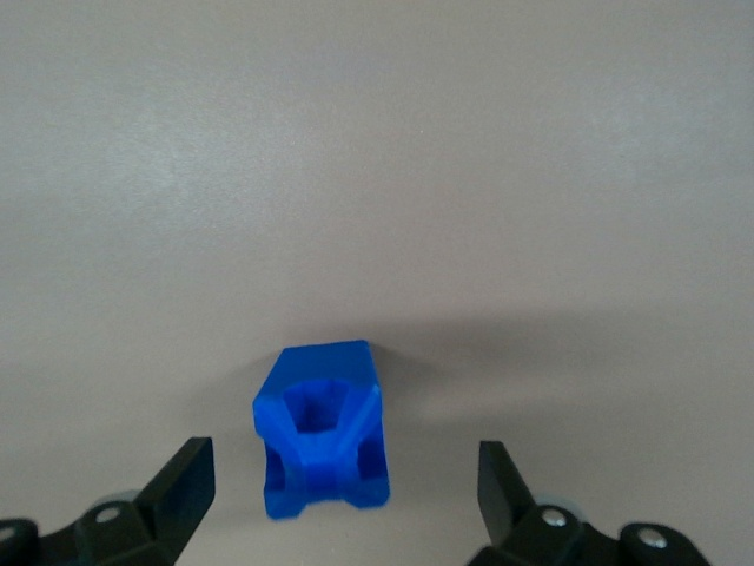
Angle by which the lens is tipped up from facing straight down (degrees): 6
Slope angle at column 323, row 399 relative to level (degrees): 34
